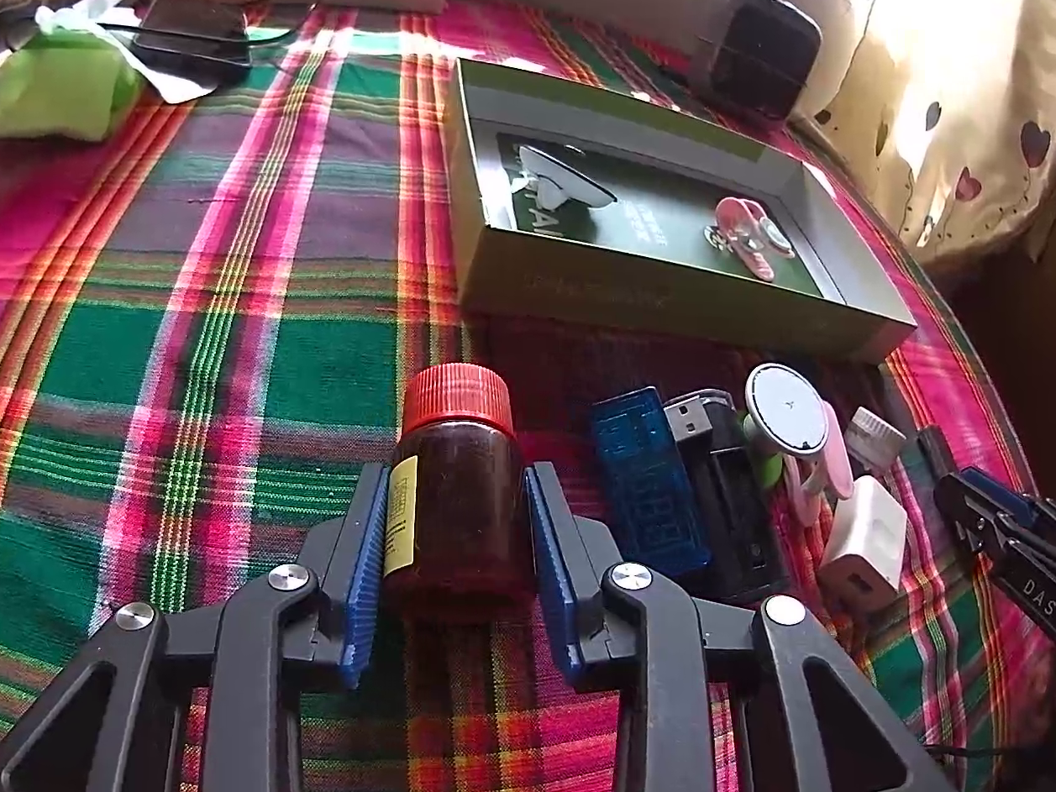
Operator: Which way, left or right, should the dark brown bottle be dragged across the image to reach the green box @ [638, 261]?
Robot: right
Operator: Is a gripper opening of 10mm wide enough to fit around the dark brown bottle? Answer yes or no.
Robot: No
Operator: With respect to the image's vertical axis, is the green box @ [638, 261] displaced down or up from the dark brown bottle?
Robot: up
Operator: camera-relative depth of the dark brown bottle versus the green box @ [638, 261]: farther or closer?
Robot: closer
